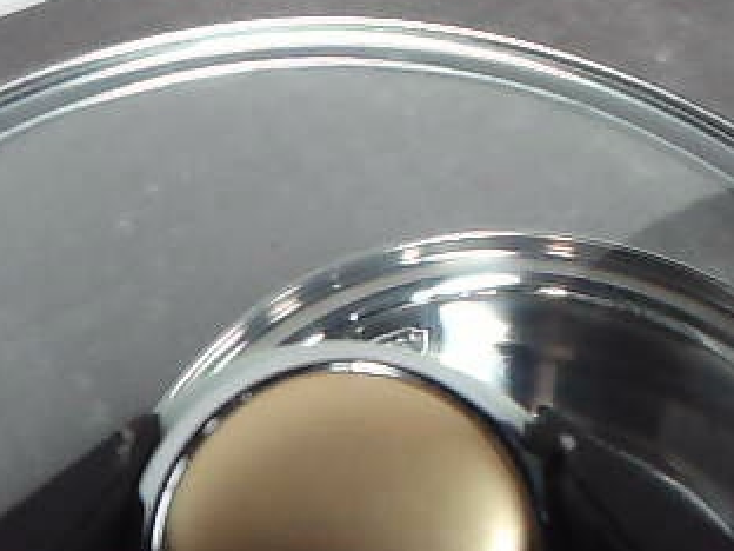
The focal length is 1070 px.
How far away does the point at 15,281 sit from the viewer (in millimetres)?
557

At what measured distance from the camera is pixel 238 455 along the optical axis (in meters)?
0.108

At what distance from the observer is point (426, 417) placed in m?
0.111

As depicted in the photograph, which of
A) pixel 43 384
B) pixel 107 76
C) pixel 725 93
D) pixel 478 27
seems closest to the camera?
pixel 107 76

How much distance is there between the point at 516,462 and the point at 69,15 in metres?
0.679

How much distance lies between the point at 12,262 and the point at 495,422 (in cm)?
48.6

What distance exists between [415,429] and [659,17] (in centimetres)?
62.8

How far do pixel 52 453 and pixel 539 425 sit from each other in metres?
0.419

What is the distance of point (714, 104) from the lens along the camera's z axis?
0.625 m

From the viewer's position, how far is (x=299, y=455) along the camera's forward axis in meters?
0.108

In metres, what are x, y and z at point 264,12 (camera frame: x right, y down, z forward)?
(-0.070, -0.179, 0.717)

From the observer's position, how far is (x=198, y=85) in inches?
7.98

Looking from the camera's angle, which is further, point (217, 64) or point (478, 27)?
point (478, 27)

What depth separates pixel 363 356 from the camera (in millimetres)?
117

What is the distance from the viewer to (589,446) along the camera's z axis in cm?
12.0

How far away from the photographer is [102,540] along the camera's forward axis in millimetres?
102

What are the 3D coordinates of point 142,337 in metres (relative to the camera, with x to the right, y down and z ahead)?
(-0.095, 0.026, 0.451)

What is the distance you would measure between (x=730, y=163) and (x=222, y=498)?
12.8 centimetres

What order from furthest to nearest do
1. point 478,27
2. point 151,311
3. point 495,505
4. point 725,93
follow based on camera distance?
point 478,27 → point 725,93 → point 151,311 → point 495,505

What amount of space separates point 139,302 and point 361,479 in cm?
33.3

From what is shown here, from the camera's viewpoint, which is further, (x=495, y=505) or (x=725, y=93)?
(x=725, y=93)

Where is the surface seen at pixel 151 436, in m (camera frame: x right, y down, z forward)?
(-0.024, 0.018, 0.121)

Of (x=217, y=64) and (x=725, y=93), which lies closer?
(x=217, y=64)
